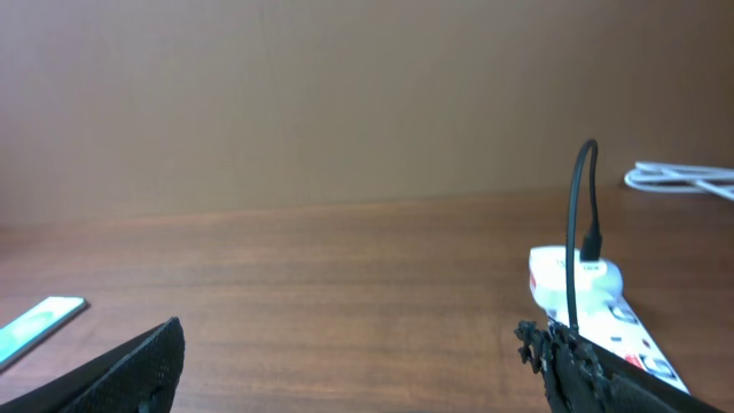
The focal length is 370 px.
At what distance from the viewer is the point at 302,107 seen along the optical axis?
1.954 ft

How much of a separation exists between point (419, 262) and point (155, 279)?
361mm

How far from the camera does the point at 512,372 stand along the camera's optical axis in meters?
0.299

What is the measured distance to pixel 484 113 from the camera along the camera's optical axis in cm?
56.1

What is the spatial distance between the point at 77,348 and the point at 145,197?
37.7 cm

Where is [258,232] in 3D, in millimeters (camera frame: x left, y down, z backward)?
(168, 43, -598)

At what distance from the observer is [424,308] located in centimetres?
38.3

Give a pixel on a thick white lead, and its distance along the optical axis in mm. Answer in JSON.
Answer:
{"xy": [681, 179], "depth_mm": 524}

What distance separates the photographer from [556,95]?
536 millimetres

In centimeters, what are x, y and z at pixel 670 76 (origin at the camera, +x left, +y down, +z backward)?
(-42.1, -17.7, -50.5)

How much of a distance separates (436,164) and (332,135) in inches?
6.95

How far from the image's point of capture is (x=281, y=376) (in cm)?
32.7

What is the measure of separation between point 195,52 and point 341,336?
1.614 ft

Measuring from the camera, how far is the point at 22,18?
23.48 inches

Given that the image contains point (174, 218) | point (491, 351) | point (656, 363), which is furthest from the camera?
point (174, 218)

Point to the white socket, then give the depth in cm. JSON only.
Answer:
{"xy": [585, 293], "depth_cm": 31.0}

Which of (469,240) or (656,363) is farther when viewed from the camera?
(469,240)

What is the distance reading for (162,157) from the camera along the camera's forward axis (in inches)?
26.49

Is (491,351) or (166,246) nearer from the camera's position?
(491,351)
